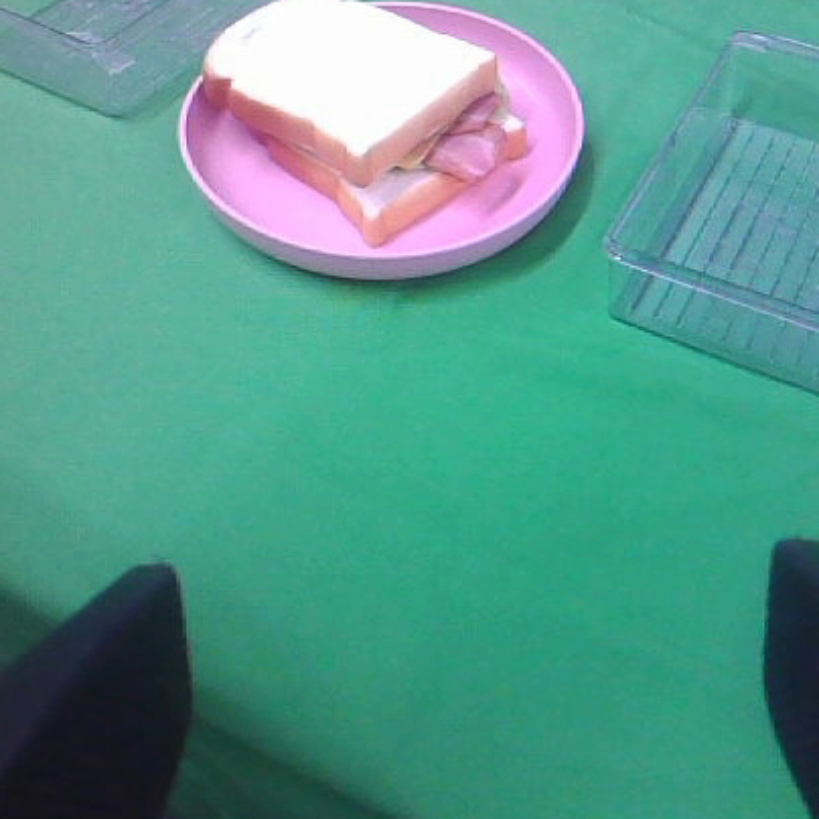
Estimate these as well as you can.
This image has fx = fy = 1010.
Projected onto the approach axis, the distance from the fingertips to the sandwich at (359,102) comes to 15.7 in.
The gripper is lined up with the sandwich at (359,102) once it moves 1.6 in left and 0.5 in up.
